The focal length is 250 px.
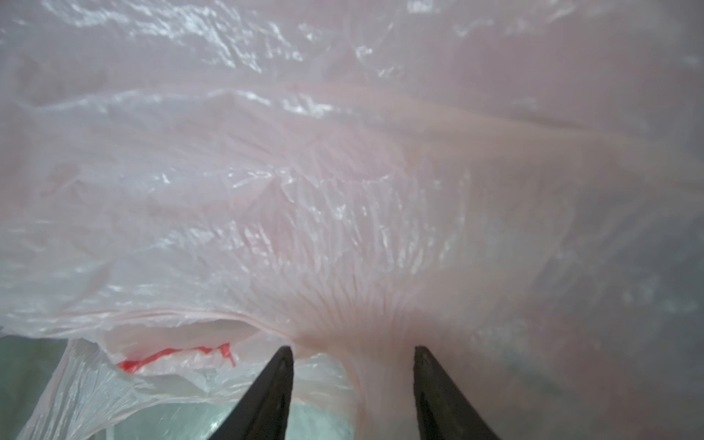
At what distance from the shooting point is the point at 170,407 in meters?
0.143

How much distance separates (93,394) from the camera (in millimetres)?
147

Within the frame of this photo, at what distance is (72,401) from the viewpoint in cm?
14.7

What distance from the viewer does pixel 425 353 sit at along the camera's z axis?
8.8cm

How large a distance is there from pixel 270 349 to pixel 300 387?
1.04 inches

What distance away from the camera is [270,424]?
73 mm

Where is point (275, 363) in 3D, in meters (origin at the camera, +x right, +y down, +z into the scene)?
(-0.025, 0.044, 0.082)

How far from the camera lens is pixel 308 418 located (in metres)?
0.135

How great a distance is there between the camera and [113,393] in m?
0.146

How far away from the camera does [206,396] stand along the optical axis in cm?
14.2

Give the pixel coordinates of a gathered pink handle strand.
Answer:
(381,365)

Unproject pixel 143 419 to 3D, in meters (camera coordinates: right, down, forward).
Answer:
(-0.120, 0.108, 0.143)
